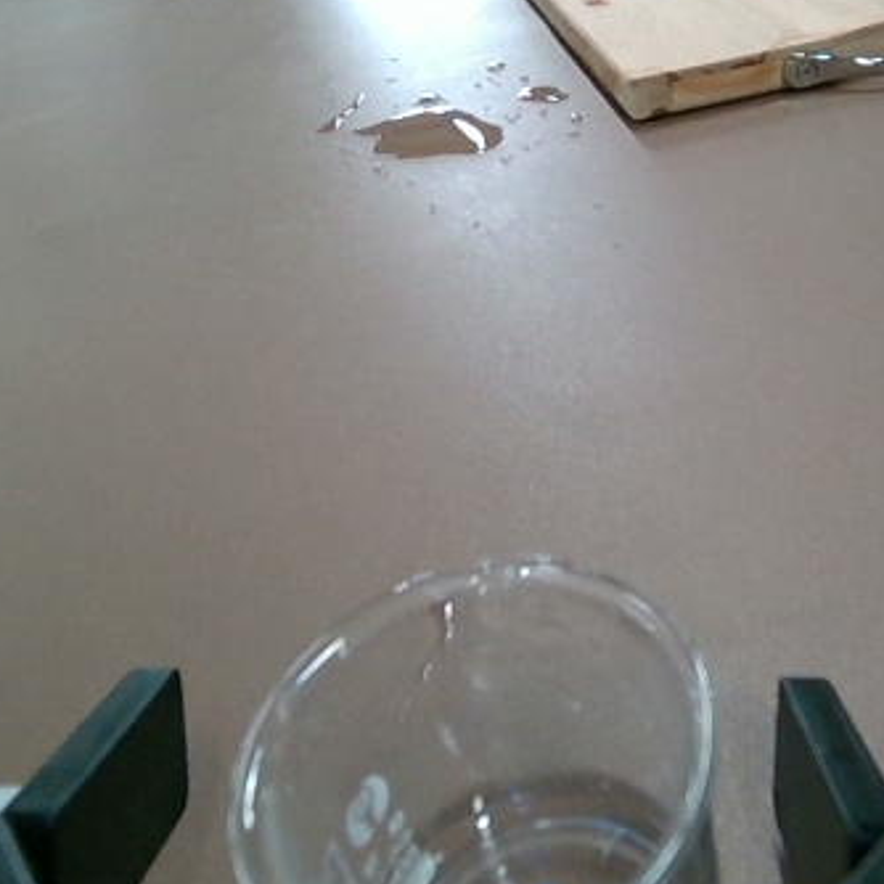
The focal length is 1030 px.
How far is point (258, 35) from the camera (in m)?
0.609
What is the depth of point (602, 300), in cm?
28.4
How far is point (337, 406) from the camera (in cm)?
26.0
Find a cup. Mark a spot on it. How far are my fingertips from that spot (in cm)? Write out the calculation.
Where the fingertips would meet: pixel (489, 698), depth ≈ 16.4 cm
Cup: pixel (472, 776), depth ≈ 16.3 cm
Ahead = object depth - fingertip depth = 16.3 - 16.4 = -0.1 cm
Right of the fingertips ≈ -0.3 cm
Down from the fingertips ≈ 1.2 cm
Total distance = √(ahead² + right² + down²) = √((-0.1)² + (-0.3)² + 1.2²) = 1.2 cm
